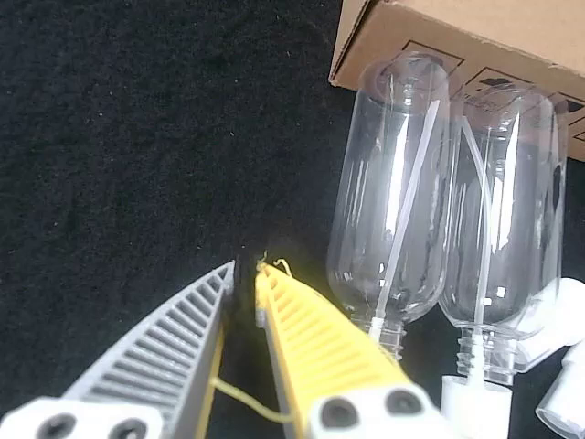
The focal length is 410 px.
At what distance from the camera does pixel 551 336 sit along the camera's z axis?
0.529 feet

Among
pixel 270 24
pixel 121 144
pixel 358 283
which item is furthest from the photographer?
pixel 270 24

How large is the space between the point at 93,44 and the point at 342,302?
0.146m

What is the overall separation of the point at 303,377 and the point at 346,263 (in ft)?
0.196

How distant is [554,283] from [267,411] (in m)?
0.112

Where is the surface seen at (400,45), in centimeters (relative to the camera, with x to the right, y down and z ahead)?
(4.5, -6.3, 15.7)

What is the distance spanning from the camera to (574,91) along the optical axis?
159mm

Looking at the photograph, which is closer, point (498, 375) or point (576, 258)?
point (498, 375)

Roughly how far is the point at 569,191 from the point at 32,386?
0.239 m

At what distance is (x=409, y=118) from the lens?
155mm

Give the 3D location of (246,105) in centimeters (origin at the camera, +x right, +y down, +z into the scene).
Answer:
(-1.6, -4.7, 18.0)

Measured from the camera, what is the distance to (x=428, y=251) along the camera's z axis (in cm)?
14.3

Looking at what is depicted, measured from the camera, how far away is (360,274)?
0.461 feet

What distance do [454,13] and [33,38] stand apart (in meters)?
0.164

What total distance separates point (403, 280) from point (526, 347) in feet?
0.205

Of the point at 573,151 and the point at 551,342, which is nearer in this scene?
the point at 551,342

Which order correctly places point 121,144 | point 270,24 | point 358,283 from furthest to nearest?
point 270,24
point 121,144
point 358,283

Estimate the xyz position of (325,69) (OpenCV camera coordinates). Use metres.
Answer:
(0.020, -0.067, 0.194)

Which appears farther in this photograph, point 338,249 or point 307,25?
point 307,25

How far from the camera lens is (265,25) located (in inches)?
7.66

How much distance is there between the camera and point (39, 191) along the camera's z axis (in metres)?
0.154

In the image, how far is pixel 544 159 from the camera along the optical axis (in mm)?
158

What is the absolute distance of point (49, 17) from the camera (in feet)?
0.573
